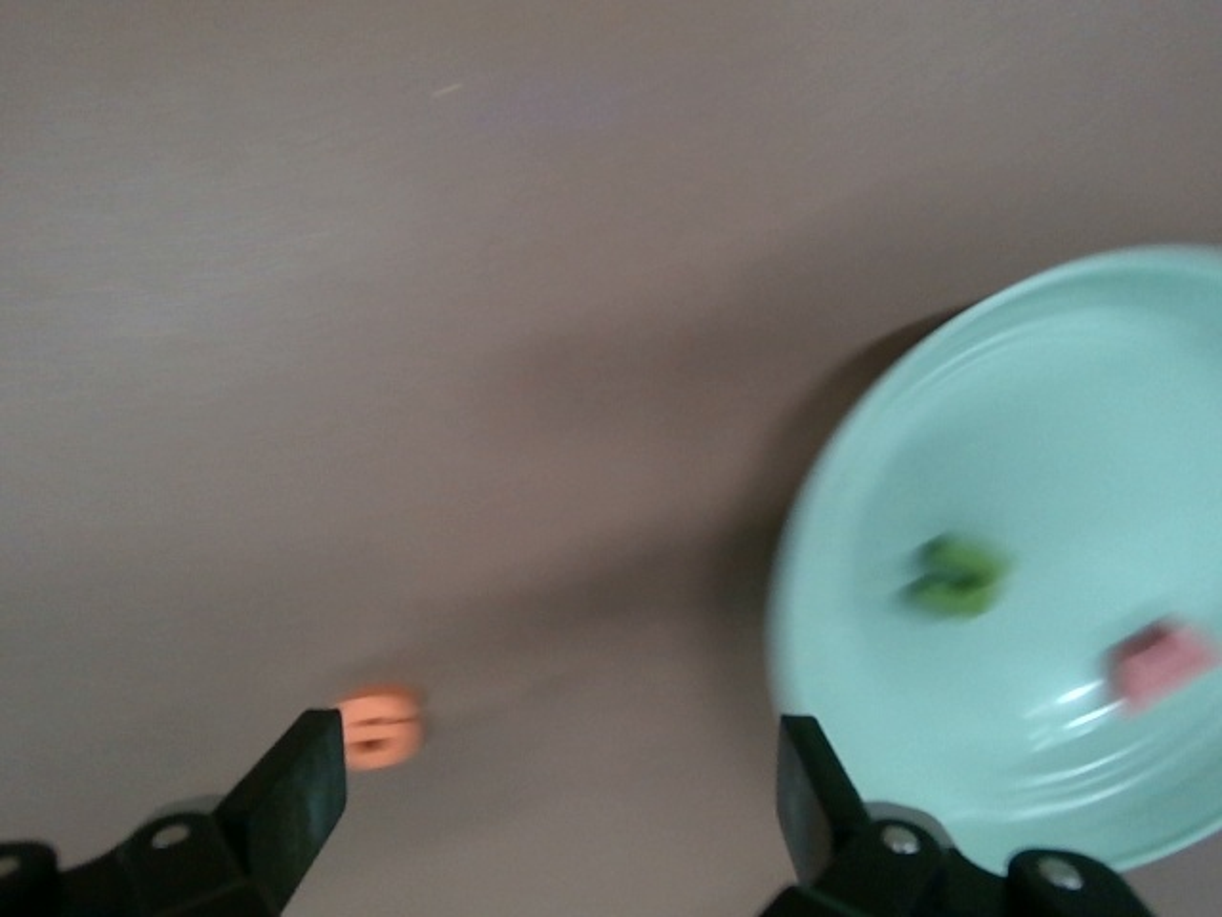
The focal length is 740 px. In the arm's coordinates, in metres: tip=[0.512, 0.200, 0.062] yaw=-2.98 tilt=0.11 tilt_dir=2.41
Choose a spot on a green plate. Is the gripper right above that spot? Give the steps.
Green plate: at (1068, 419)
Spot straight below the gripper: (564, 609)
Error right in the picture ≈ 0.154 m
Error up in the picture ≈ 0.059 m
Picture right, in the arm's axes = (cos(yaw), sin(yaw)) = (cos(-2.98), sin(-2.98)) = (-0.987, -0.161)
Picture up, in the arm's axes = (-sin(yaw), cos(yaw)) = (0.161, -0.987)
Move = error right · picture right + error up · picture up = 0.154 · (-0.987, -0.161) + 0.059 · (0.161, -0.987) = (-0.142, -0.083) m
Goal = tip + move = (0.512, 0.200) + (-0.142, -0.083) = (0.370, 0.117) m
Length of the move = √((-0.142)² + (-0.083)²) = 0.164 m
Lined up (within 0.02 m)? 0.164 ≥ 0.02, so no
